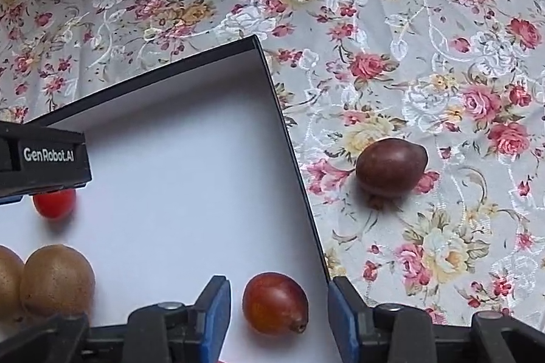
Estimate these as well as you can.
> Sweeping the red cherry tomato located at [55, 203] away from the dark purple fruit located at [391, 165] means moving it which way in the image, right or left?
Left
> Sweeping a ruler's edge top-to-bottom across the picture, which object does it meet first, the dark purple fruit located at [391, 165] or the dark red plum?
The dark purple fruit
> In which direction, rightward or leftward from the camera, would a sideways sweep of the red cherry tomato located at [55, 203] bring it into contact with the dark red plum?
Rightward
> If your gaze crosses the photo side to side and lands on the dark purple fruit located at [391, 165] later than the dark red plum, which edge is it heading toward, left or right?
Right
> Cropping in from just one edge, from which edge, top or bottom, would the dark red plum survive longer than the red cherry tomato located at [55, 203]?
Top
